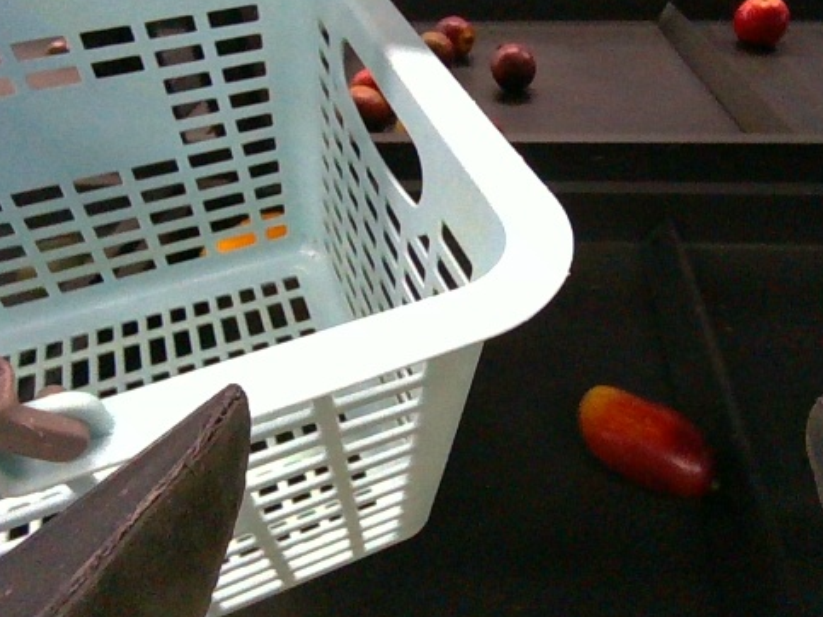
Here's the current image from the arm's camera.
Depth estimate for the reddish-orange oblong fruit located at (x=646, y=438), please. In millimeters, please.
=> 547
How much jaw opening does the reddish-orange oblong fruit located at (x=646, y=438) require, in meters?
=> 0.068
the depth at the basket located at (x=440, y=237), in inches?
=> 9.4
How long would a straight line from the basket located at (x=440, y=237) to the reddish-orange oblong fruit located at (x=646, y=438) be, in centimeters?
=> 37.6
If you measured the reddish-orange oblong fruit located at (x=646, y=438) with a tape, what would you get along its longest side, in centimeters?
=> 11.2
